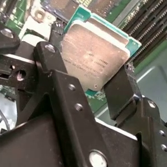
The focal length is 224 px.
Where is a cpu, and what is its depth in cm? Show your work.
Location: (97, 53)
Edge pixels: (64, 35), (118, 70)
Size in the image = sqrt((118 - 64)^2 + (70 - 35)^2) = 64 px
Real size: about 4.4 cm
Distance = focal length * real size / size in the image = 224 * 4.4 / 64 = 15.4 cm
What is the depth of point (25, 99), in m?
0.120
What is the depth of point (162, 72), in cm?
20.4
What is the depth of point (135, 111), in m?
0.129
